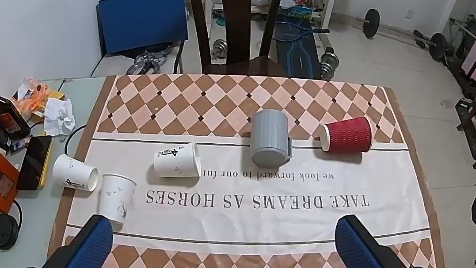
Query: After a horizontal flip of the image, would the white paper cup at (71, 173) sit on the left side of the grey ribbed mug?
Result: No.
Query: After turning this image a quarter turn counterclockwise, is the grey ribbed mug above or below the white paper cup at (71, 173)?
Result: Above.
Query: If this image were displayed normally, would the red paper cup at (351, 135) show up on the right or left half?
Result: Right.
